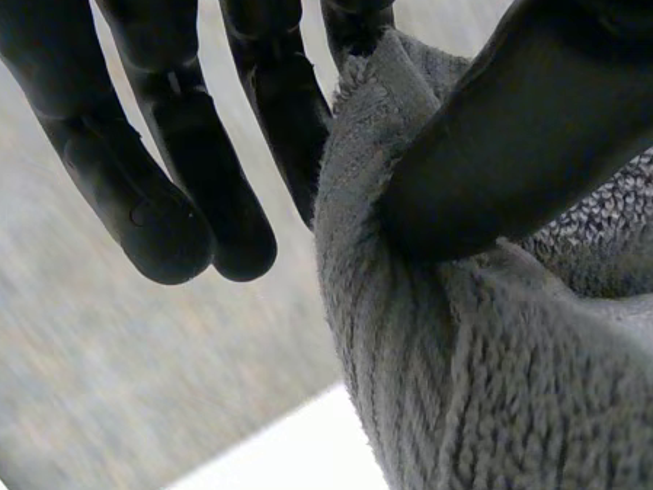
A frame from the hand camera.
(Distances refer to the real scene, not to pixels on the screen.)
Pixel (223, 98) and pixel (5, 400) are 15.2 in apart.
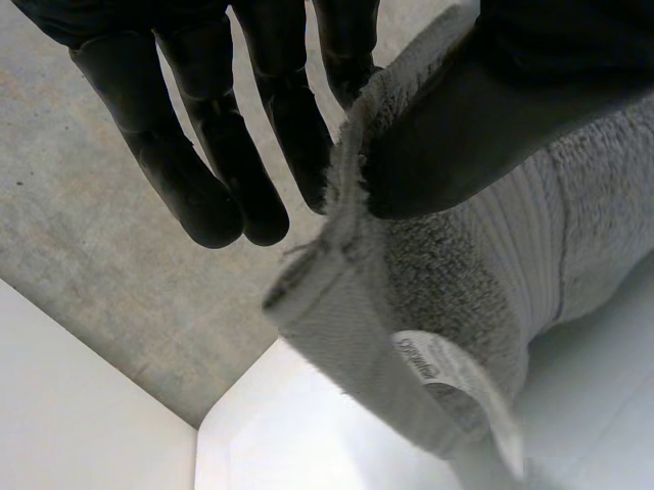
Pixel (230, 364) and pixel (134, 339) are 6.6 in apart.
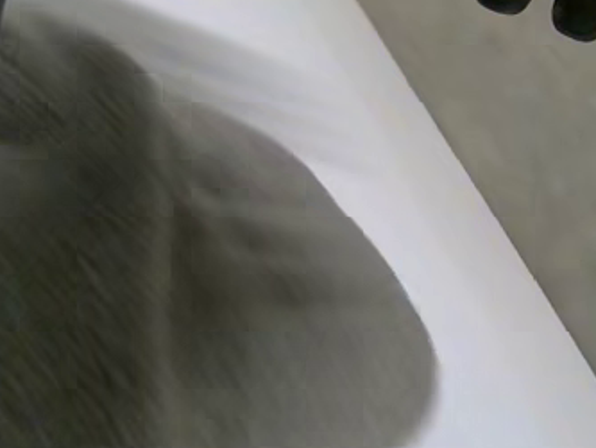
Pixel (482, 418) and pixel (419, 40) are 19.1 in apart.
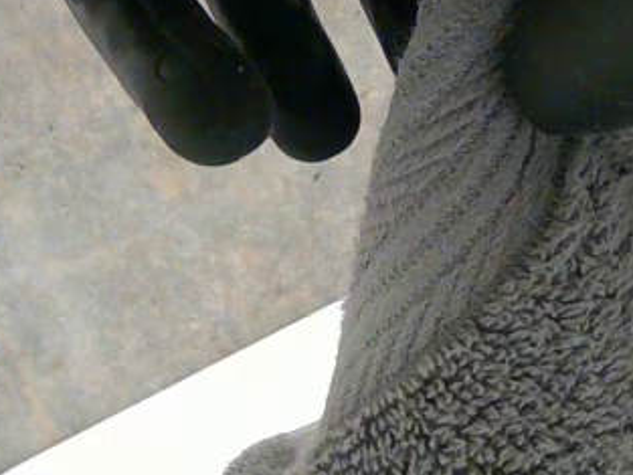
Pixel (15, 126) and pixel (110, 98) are 2.7 in apart.
